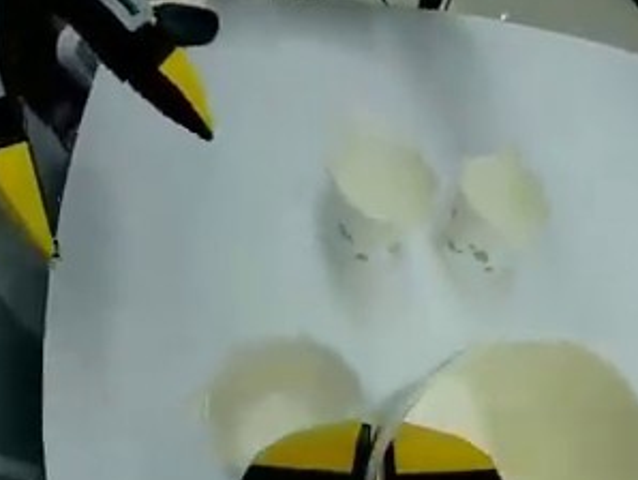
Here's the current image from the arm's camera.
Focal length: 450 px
- pixel (547,328) range from camera: 13.3 inches
- greater camera distance (pixel (594,73), pixel (223,185)): pixel (594,73)
- depth to pixel (309,22): 20.2 inches
- distance to pixel (450,22) minus distance to pixel (242,200): 8.3 inches
- pixel (594,73) to pixel (189,54) dist: 23.6 inches
- distance from camera to pixel (189,54): 17.8 inches
